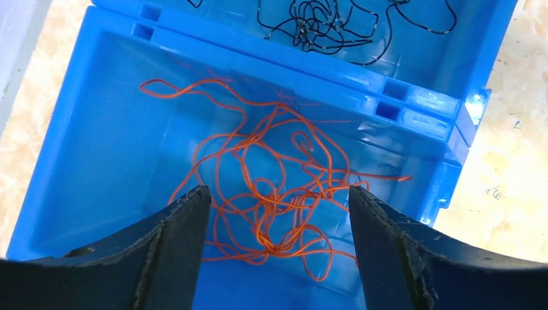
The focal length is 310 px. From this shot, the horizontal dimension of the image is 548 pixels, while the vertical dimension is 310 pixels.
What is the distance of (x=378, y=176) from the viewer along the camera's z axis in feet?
0.833

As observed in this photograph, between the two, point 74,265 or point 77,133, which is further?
point 77,133

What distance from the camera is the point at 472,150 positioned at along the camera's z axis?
0.250 metres

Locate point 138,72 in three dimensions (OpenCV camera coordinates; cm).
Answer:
(-9.0, -5.5, 20.6)

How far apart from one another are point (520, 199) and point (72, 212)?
0.328 m

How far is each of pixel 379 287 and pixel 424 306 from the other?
1.32 inches

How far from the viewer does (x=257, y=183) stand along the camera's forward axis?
26.9 cm

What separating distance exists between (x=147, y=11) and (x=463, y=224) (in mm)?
273

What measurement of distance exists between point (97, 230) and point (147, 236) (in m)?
0.165

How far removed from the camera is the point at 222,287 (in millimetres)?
208

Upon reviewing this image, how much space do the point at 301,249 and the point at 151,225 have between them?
0.186 m

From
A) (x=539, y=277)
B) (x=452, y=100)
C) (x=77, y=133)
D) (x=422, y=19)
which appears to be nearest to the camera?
(x=539, y=277)

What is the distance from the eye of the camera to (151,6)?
0.167m

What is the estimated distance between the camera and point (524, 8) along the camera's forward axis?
0.800 ft

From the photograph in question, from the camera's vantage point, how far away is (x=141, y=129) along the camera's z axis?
0.239 metres

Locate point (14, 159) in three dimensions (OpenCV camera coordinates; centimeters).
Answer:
(-25.4, 0.4, 30.6)

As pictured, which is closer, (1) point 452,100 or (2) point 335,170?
(1) point 452,100

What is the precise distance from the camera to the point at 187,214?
11.5 centimetres

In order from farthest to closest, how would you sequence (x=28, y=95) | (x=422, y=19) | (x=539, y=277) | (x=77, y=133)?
(x=28, y=95) → (x=422, y=19) → (x=77, y=133) → (x=539, y=277)

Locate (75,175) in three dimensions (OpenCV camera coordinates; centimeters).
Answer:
(-12.0, 1.2, 18.9)

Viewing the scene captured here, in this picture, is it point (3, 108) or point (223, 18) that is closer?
point (223, 18)

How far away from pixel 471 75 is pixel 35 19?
1.294 feet

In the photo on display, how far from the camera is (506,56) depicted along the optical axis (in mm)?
246
